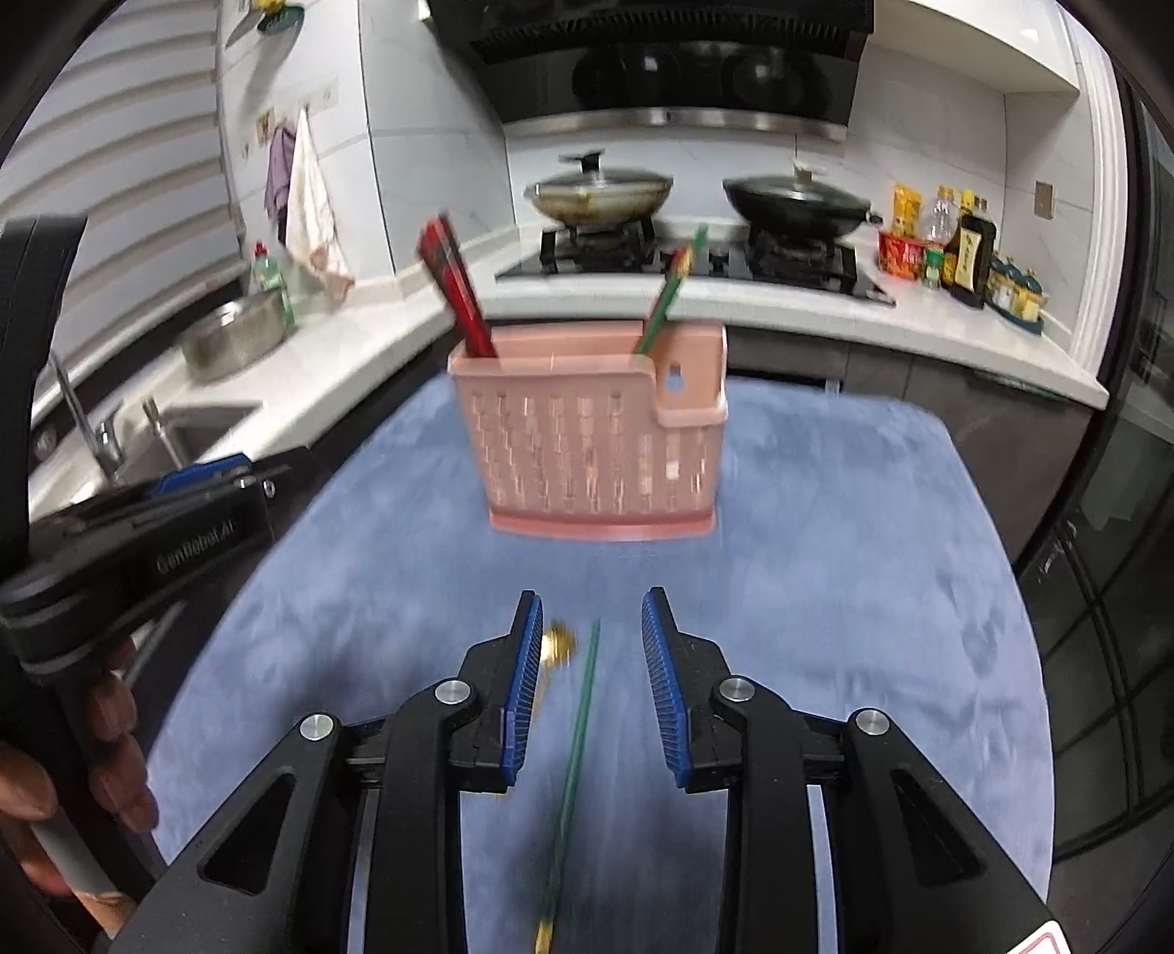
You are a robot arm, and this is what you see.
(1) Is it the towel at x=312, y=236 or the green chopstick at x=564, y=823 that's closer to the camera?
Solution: The green chopstick.
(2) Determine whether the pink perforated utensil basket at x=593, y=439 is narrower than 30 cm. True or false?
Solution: True.
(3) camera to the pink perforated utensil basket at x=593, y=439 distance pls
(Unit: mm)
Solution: 301 mm.
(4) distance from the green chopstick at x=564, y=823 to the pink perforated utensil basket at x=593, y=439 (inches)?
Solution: 9.4 in.
